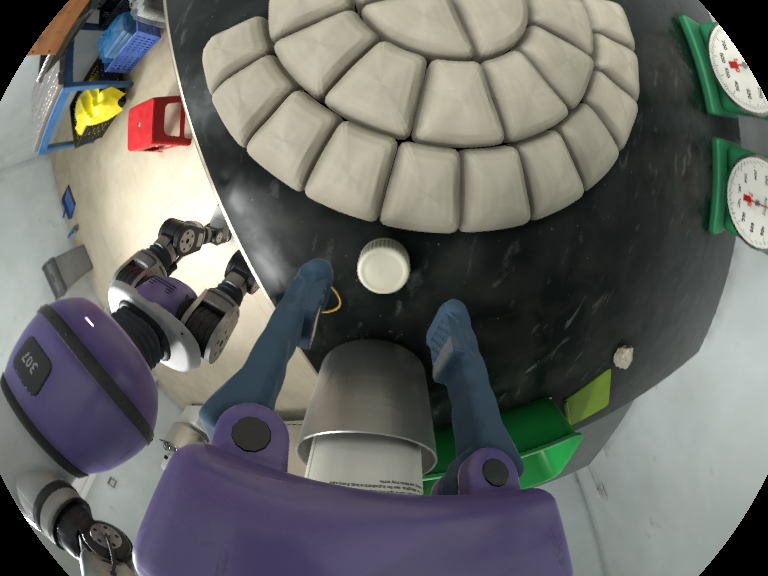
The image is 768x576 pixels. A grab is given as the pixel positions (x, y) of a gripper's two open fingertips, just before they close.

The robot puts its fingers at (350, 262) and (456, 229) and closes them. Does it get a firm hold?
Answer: No

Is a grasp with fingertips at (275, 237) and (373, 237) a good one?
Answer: No

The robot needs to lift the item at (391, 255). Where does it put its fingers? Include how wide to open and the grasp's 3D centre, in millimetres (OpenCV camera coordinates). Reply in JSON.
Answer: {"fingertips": [[344, 259], [422, 266]], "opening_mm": 56, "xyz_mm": [0, -18, 184]}

